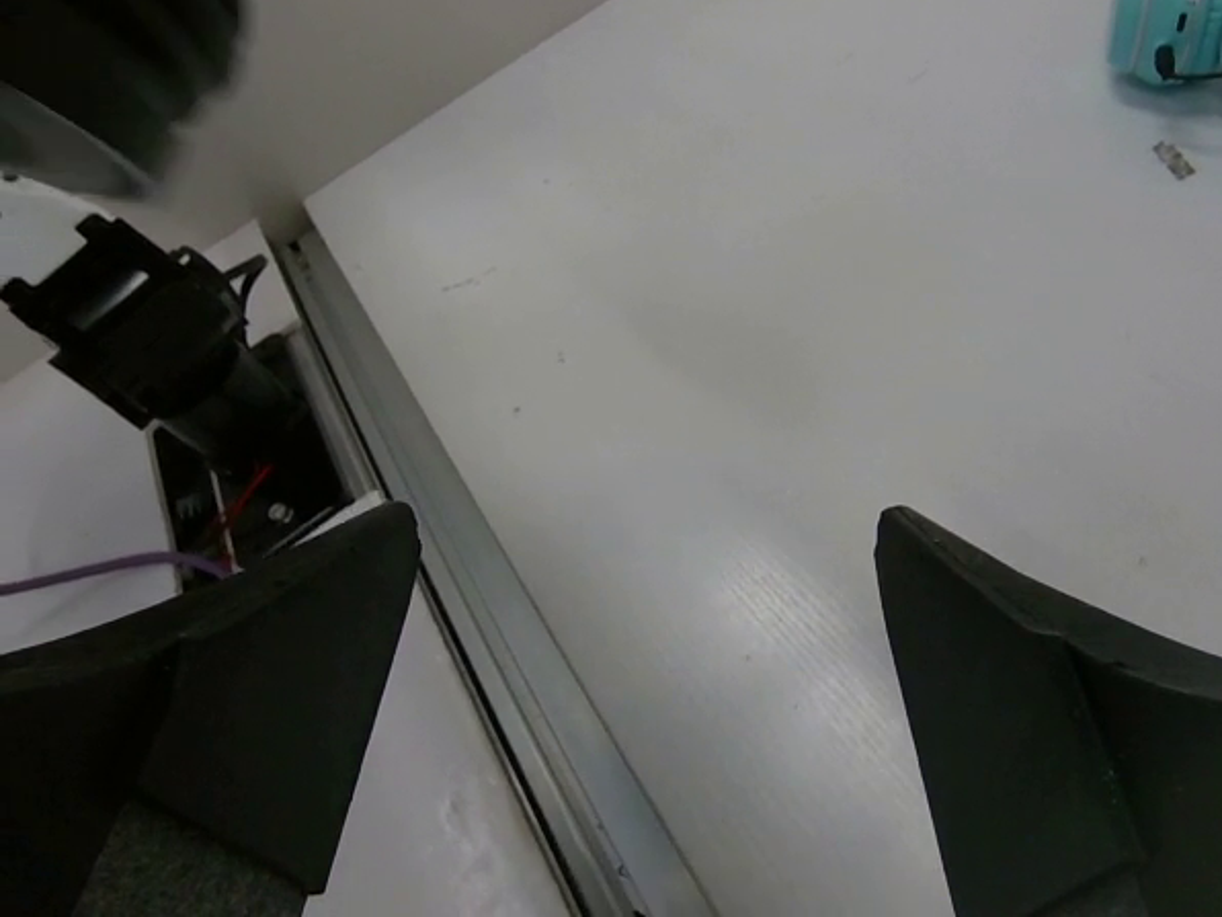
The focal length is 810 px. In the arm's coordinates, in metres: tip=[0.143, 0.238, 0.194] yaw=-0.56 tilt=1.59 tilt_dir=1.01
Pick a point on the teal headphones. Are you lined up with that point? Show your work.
Teal headphones: at (1192, 19)
Where the gripper would land, going straight down: (839, 796)
Error right in the image ≈ 0.224 m
Error up in the image ≈ 0.315 m
Image right, in the arm's axes = (cos(yaw), sin(yaw)) = (cos(-0.56), sin(-0.56)) = (0.847, -0.531)
Image up, in the arm's axes = (-sin(yaw), cos(yaw)) = (0.531, 0.847)
Move = error right × image right + error up × image up = 0.224 × (0.847, -0.531) + 0.315 × (0.531, 0.847) = (0.357, 0.148) m
New position = tip + move = (0.143, 0.238) + (0.357, 0.148) = (0.500, 0.386) m
Distance to move = √(0.357² + 0.148²) = 0.386 m
Lined up (within 0.02 m)? 0.386 ≥ 0.02, so no
